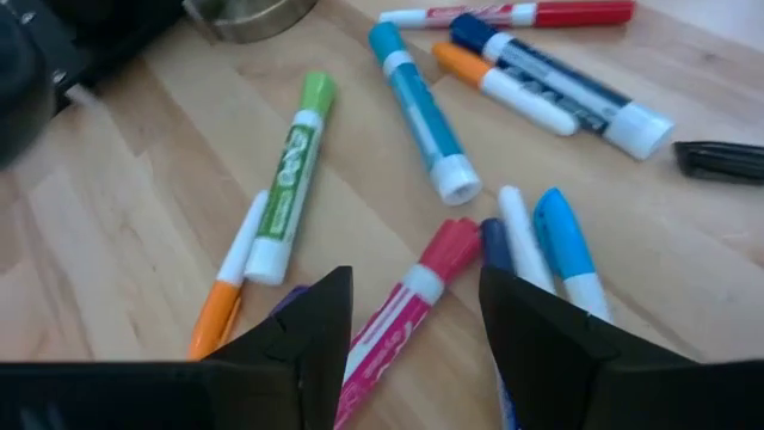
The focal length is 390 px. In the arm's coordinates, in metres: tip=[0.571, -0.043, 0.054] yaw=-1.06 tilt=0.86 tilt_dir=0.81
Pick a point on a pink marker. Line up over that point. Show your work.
Pink marker: pixel (417, 281)
Where the gripper would land: (455, 323)
Offset right in the picture ~ -0.011 m
Offset up in the picture ~ 0.014 m
Picture right, in the arm's axes = (cos(yaw), sin(yaw)) = (cos(-1.06), sin(-1.06)) = (0.489, -0.872)
Picture up, in the arm's axes = (-sin(yaw), cos(yaw)) = (0.872, 0.489)
Move = offset right * picture right + offset up * picture up = -0.011 * (0.489, -0.872) + 0.014 * (0.872, 0.489) = (0.007, 0.016) m
Goal = tip + move = (0.571, -0.043) + (0.007, 0.016) = (0.578, -0.027) m
Length of the move = sqrt(0.007**2 + 0.016**2) = 0.017 m
Lined up before the move (within 0.02 m)? 0.017 < 0.02, so yes
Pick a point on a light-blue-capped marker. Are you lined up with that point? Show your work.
Light-blue-capped marker: pixel (564, 244)
Where the gripper would land: (455, 323)
Offset right in the picture ~ 0.046 m
Offset up in the picture ~ 0.026 m
Picture right, in the arm's axes = (cos(yaw), sin(yaw)) = (cos(-1.06), sin(-1.06)) = (0.489, -0.872)
Picture up, in the arm's axes = (-sin(yaw), cos(yaw)) = (0.872, 0.489)
Move = offset right * picture right + offset up * picture up = 0.046 * (0.489, -0.872) + 0.026 * (0.872, 0.489) = (0.045, -0.027) m
Goal = tip + move = (0.571, -0.043) + (0.045, -0.027) = (0.616, -0.070) m
Length of the move = sqrt(0.045**2 + (-0.027)**2) = 0.052 m
Lined up (within 0.02 m)? 0.052 >= 0.02, so no
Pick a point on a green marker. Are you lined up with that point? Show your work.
Green marker: pixel (293, 179)
Where the gripper would land: (455, 323)
Offset right in the picture ~ -0.070 m
Offset up in the picture ~ 0.069 m
Picture right, in the arm's axes = (cos(yaw), sin(yaw)) = (cos(-1.06), sin(-1.06)) = (0.489, -0.872)
Picture up, in the arm's axes = (-sin(yaw), cos(yaw)) = (0.872, 0.489)
Move = offset right * picture right + offset up * picture up = -0.070 * (0.489, -0.872) + 0.069 * (0.872, 0.489) = (0.026, 0.095) m
Goal = tip + move = (0.571, -0.043) + (0.026, 0.095) = (0.597, 0.052) m
Length of the move = sqrt(0.026**2 + 0.095**2) = 0.098 m
Lined up (within 0.02 m)? 0.098 >= 0.02, so no
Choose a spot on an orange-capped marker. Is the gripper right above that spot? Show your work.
Orange-capped marker: pixel (217, 313)
Where the gripper would land: (455, 323)
Offset right in the picture ~ -0.107 m
Offset up in the picture ~ 0.008 m
Picture right, in the arm's axes = (cos(yaw), sin(yaw)) = (cos(-1.06), sin(-1.06)) = (0.489, -0.872)
Picture up, in the arm's axes = (-sin(yaw), cos(yaw)) = (0.872, 0.489)
Move = offset right * picture right + offset up * picture up = -0.107 * (0.489, -0.872) + 0.008 * (0.872, 0.489) = (-0.045, 0.097) m
Goal = tip + move = (0.571, -0.043) + (-0.045, 0.097) = (0.526, 0.054) m
Length of the move = sqrt((-0.045)**2 + 0.097**2) = 0.107 m
Lined up (within 0.02 m)? 0.107 >= 0.02, so no
